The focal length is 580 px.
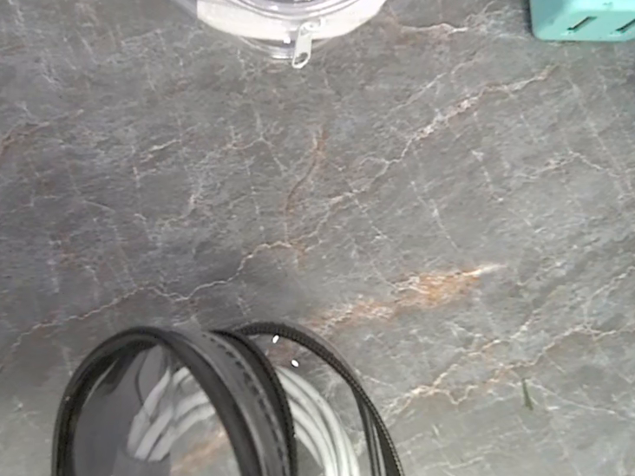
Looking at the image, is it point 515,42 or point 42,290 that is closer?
point 42,290

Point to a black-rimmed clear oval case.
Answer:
(244, 388)

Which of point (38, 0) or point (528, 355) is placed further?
point (528, 355)

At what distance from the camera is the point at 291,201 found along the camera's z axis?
19.6 cm

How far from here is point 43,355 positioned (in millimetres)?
171

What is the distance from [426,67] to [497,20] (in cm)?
3.2

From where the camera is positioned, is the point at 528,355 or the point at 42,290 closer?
the point at 42,290

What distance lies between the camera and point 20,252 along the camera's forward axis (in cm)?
17.3

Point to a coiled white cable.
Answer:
(330, 470)

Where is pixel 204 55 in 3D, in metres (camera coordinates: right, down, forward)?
(-0.039, -0.056, 0.194)

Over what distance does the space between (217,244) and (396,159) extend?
0.221 feet

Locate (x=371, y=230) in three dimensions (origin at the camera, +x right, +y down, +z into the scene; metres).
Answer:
(0.017, -0.002, 0.202)

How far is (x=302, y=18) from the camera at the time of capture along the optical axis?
0.171 meters

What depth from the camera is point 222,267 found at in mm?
188

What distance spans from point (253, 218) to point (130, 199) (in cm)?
4.0

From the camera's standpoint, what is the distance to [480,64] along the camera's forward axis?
0.218m

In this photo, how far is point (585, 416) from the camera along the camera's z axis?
8.37 inches

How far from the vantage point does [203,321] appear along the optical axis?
7.27 inches

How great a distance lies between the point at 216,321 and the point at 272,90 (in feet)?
0.244
